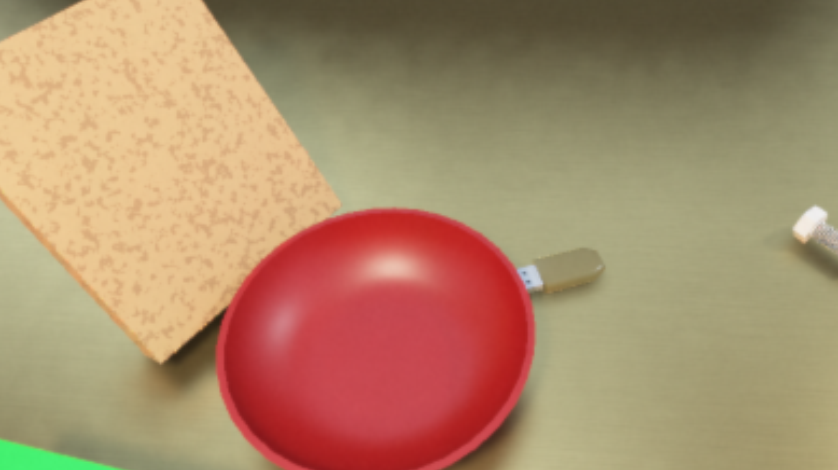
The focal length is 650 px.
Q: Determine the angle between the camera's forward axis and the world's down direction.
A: 40 degrees
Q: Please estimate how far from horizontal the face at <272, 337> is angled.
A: 40 degrees
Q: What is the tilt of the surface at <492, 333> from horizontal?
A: 39 degrees
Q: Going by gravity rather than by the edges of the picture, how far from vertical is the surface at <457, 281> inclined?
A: 51 degrees
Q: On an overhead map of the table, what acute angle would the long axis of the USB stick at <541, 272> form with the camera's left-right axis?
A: 14 degrees
